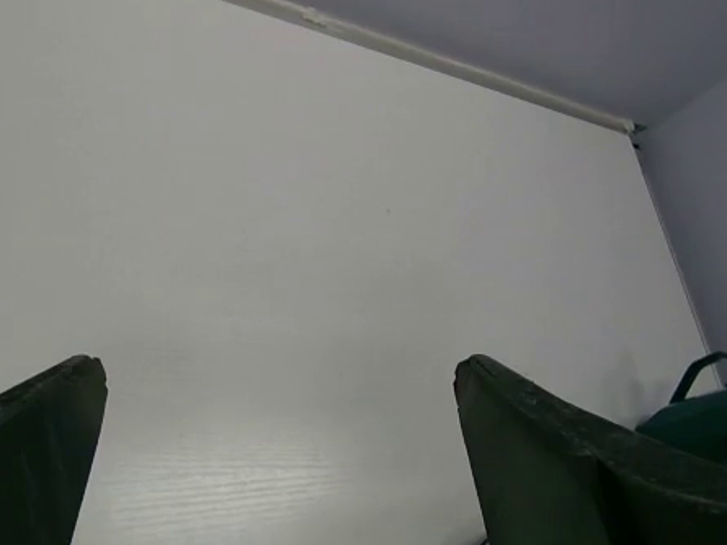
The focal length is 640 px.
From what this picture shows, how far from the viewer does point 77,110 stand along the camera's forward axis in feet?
1.432

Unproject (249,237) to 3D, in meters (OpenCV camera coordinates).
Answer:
(-0.086, -0.026, 0.474)

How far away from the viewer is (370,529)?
1.427 ft

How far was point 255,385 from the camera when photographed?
0.428 meters

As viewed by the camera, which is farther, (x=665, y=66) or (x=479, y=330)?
(x=665, y=66)

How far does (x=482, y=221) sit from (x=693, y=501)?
59.0 cm

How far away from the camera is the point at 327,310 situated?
48.7cm

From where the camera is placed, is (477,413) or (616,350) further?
(616,350)

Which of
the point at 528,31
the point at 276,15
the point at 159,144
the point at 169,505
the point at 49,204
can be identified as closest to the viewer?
the point at 169,505

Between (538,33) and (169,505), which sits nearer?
(169,505)

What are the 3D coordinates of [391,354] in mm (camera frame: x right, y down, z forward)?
(21, 65, 507)

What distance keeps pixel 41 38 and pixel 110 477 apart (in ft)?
1.031

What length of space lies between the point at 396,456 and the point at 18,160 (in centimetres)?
33.1

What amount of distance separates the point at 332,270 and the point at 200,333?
128 millimetres

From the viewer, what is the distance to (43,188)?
398 millimetres

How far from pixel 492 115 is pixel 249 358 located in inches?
17.44

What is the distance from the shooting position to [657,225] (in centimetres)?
84.9

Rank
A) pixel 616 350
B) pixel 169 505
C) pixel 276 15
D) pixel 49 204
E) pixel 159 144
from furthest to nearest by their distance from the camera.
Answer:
pixel 616 350 > pixel 276 15 > pixel 159 144 > pixel 49 204 > pixel 169 505

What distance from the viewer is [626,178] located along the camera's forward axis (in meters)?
0.856

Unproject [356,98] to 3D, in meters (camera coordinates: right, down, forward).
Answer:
(-0.007, -0.165, 0.616)

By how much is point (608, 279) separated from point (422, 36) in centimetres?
33.7

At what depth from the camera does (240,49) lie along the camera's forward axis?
0.556m

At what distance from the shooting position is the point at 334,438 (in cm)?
44.7
